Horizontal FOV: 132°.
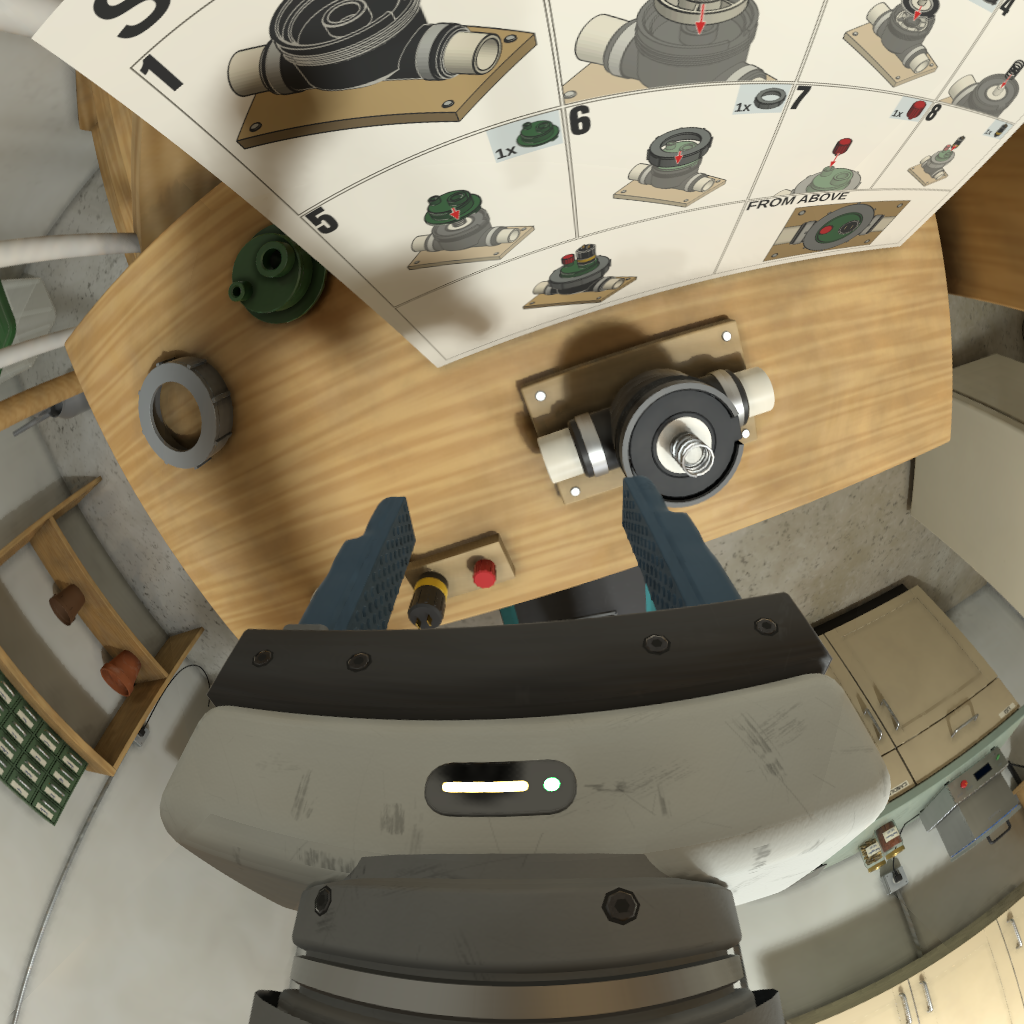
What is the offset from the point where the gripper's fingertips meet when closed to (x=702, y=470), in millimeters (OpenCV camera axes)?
(117, -25, 94)

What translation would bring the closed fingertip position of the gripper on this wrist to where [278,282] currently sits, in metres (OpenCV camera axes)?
(-0.161, -0.156, 0.084)

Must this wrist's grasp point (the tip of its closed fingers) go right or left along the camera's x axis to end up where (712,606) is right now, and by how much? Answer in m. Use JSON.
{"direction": "right", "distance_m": 0.035}

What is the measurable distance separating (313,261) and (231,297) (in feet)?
0.208

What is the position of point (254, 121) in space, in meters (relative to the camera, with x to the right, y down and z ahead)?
(-0.073, -0.111, 0.076)

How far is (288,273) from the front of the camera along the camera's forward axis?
0.245m

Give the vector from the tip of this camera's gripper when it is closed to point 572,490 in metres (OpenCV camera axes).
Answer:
(0.045, -0.016, 0.177)

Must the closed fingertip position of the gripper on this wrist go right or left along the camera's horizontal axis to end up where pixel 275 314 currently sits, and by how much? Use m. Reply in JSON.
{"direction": "left", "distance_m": 0.177}

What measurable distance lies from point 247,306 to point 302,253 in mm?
54

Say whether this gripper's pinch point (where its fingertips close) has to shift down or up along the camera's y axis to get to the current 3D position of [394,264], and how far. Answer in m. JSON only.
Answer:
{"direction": "up", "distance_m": 0.110}

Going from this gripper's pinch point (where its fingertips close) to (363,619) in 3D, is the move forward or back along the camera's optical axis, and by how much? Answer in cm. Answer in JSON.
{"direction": "back", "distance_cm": 5.4}

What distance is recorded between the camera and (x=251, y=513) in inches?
14.40

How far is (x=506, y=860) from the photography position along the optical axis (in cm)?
3.6

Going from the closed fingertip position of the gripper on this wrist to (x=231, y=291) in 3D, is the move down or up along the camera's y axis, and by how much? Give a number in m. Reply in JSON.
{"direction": "up", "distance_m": 0.150}

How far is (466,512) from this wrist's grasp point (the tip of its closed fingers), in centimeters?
20.5

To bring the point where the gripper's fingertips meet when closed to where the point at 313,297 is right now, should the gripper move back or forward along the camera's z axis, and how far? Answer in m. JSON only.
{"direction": "forward", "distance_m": 0.109}

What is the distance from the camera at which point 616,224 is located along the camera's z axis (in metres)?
0.187

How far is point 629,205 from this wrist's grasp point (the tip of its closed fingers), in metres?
0.155

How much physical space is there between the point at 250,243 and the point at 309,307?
0.222 feet

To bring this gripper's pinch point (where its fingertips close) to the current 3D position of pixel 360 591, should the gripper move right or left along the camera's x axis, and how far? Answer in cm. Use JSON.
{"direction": "left", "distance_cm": 4.1}
